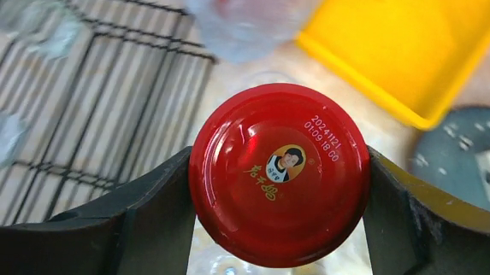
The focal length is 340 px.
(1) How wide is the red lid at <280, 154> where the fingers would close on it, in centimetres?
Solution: 6.5 centimetres.
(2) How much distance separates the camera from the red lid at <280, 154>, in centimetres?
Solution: 11.8 centimetres.
